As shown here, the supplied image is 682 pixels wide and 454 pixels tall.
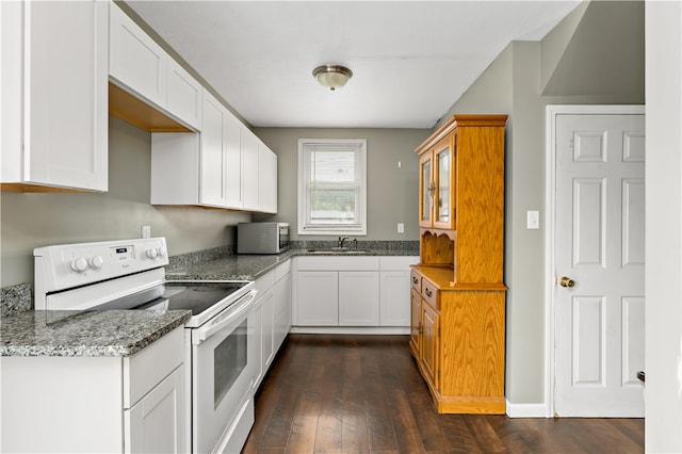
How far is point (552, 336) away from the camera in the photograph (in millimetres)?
2361

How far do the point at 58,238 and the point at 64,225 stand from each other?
7cm

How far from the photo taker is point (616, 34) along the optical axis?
206 centimetres

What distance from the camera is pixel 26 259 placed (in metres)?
1.41

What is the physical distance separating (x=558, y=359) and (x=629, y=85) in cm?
179

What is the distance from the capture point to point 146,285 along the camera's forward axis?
80.5 inches

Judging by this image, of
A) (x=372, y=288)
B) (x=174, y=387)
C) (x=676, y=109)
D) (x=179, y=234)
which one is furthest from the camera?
(x=372, y=288)

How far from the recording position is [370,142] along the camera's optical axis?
4.61 m

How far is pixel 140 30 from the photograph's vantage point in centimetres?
161

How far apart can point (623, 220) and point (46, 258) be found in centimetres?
308

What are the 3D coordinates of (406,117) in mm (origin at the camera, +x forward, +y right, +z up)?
(4109, 729, 1216)

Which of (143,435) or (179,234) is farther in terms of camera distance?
(179,234)

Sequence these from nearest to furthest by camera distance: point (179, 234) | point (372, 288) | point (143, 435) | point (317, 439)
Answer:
point (143, 435)
point (317, 439)
point (179, 234)
point (372, 288)

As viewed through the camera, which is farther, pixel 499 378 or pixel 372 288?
pixel 372 288

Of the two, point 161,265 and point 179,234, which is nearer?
point 161,265

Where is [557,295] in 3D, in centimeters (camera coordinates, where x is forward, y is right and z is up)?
(236, 139, -44)

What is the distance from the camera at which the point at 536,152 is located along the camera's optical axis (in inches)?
92.4

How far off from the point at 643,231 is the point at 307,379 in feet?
8.35

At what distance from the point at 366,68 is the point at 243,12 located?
1051mm

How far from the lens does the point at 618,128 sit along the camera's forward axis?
2342 millimetres

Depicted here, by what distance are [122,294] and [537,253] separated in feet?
7.90

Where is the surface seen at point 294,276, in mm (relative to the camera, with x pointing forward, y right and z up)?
(4047, -508, -543)

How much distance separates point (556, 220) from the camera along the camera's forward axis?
235cm
